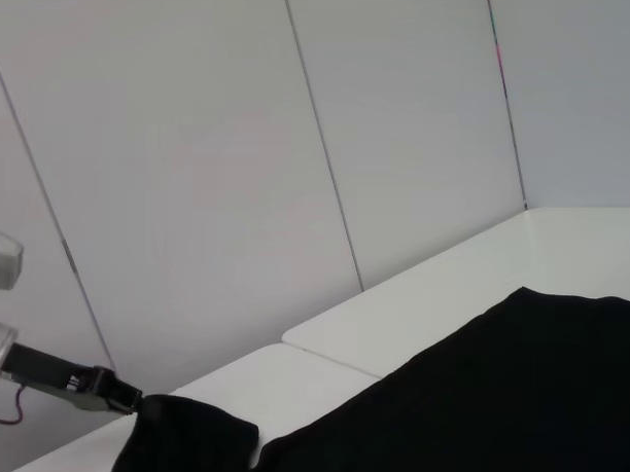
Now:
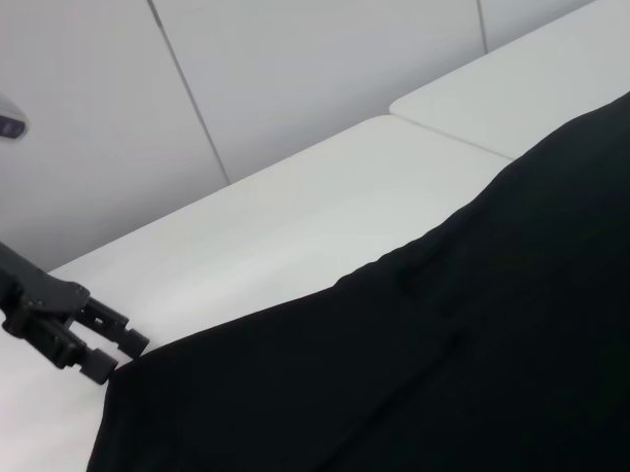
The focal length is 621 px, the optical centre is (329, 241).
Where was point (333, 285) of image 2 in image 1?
out of view
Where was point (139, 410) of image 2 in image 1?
out of view
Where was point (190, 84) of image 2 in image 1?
[98, 321]
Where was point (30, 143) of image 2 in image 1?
out of view
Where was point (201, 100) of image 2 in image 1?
[107, 334]
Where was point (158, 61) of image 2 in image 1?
[69, 301]
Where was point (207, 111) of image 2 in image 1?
[112, 344]
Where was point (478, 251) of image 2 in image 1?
[351, 460]
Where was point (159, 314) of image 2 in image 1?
out of view
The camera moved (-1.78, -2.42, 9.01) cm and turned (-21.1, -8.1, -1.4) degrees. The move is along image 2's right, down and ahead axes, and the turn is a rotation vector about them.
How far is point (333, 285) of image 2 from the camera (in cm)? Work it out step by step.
Match in image 1: out of view, so can't triangulate
Depth ≈ 50.5 cm
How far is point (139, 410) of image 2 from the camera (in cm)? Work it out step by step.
Match in image 1: out of view, so can't triangulate
Depth ≈ 45.0 cm
